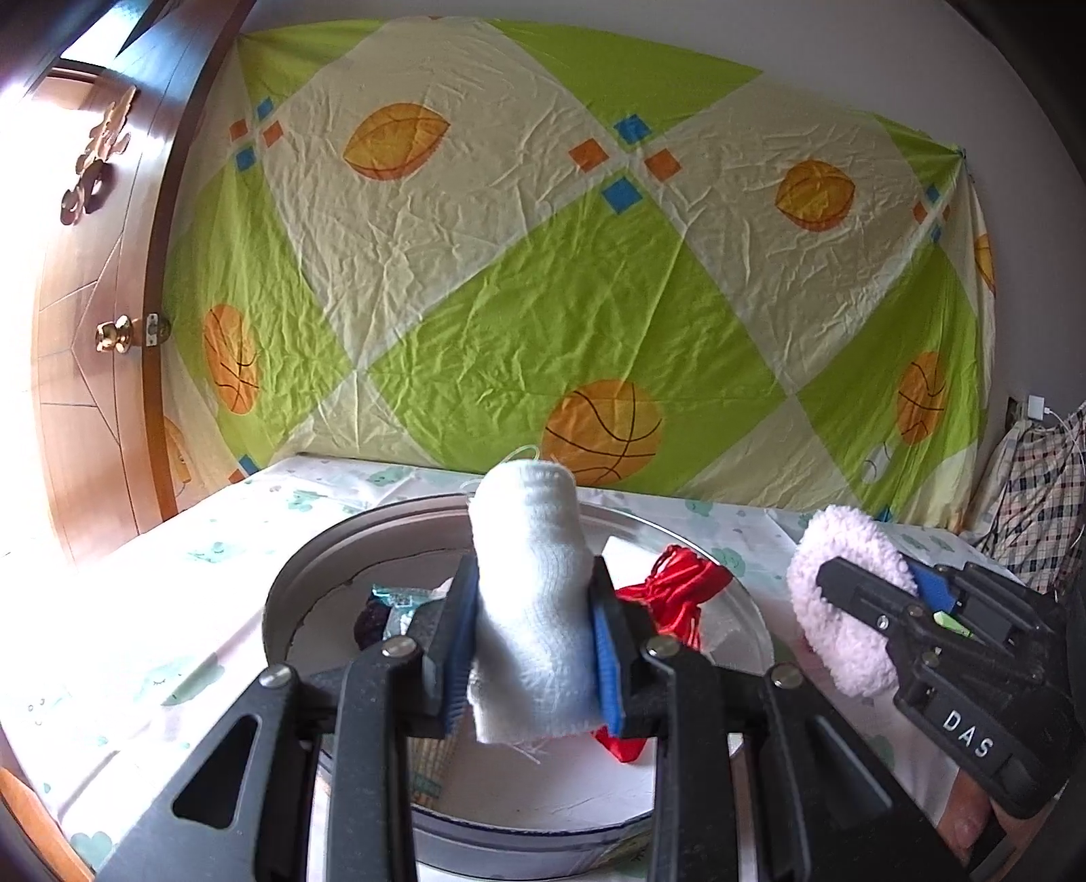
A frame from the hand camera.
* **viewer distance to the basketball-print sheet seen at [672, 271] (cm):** 42.8
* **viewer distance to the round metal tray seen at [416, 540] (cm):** 31.6
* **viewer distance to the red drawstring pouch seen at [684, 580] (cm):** 20.6
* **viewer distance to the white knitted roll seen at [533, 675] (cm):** 8.6
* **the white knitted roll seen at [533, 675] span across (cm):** 2.7
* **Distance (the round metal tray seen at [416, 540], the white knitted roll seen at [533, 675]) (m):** 0.248
